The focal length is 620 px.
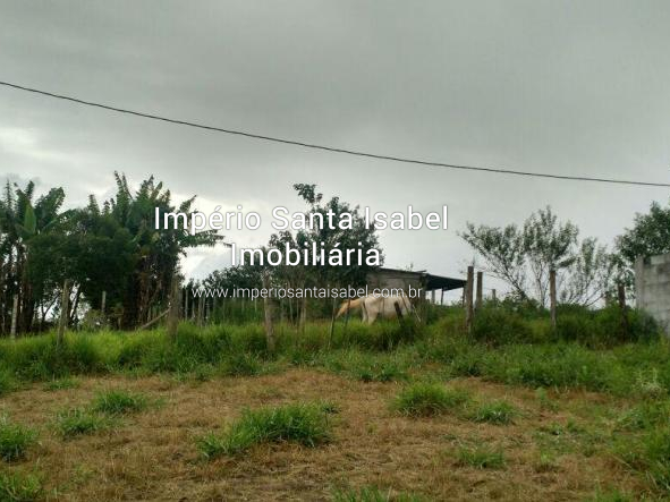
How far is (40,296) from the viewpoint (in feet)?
64.9

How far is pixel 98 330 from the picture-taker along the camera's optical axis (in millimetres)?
13761

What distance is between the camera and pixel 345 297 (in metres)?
18.3

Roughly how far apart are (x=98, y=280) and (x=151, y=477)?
1702cm

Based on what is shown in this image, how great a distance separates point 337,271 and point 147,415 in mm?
12131

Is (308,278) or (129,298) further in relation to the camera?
(129,298)

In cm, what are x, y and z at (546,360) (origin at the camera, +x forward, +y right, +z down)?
(920, 305, 159)

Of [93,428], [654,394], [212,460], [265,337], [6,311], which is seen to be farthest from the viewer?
[6,311]

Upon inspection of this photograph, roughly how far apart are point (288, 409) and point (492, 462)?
1821mm

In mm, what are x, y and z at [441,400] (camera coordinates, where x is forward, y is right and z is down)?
(6643, 1117, 1575)

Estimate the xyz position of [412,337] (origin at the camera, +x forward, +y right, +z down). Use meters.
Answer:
(12.05, 1.47, 1.65)

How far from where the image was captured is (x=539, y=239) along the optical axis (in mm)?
21011

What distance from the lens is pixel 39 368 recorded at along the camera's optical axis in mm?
9541

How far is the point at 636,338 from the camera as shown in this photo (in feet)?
42.2

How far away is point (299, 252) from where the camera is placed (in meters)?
18.1

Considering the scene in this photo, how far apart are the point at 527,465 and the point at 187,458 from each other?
2.68 metres

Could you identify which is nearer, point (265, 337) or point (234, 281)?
point (265, 337)

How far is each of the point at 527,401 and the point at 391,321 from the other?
17.3 ft

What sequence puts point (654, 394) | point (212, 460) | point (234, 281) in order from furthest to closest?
point (234, 281) > point (654, 394) > point (212, 460)

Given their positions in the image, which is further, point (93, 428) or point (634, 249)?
point (634, 249)

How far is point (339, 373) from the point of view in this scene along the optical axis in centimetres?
925

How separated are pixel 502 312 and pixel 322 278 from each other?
6.95 meters

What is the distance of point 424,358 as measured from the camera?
10303 millimetres
